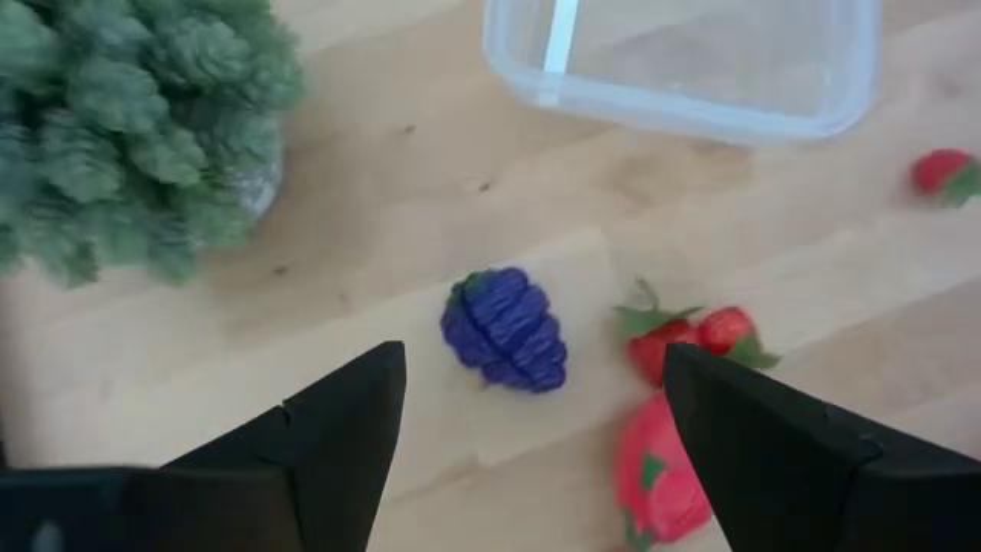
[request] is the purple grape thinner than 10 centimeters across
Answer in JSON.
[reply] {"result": true}
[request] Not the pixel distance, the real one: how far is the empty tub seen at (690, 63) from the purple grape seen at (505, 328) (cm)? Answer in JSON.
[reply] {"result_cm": 18.5}
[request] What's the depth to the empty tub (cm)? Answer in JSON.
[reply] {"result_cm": 27.1}
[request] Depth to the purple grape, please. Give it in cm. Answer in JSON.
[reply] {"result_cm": 20.7}
